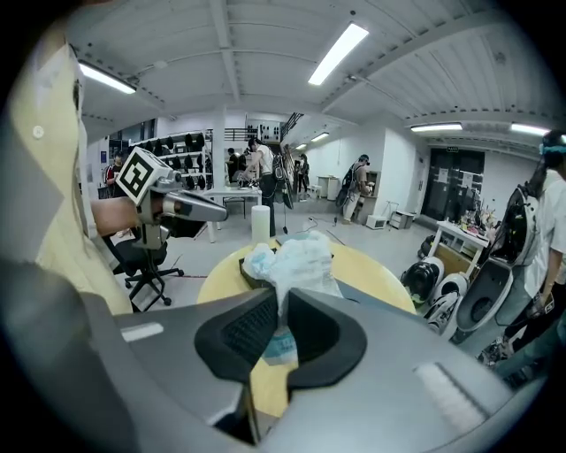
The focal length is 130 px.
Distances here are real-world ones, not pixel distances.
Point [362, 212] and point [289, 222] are 178 cm apart.
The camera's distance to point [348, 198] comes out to 295 cm.
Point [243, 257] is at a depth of 46 cm.
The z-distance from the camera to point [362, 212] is 297 cm.
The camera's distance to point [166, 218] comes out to 20 cm.
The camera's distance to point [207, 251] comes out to 171 cm.
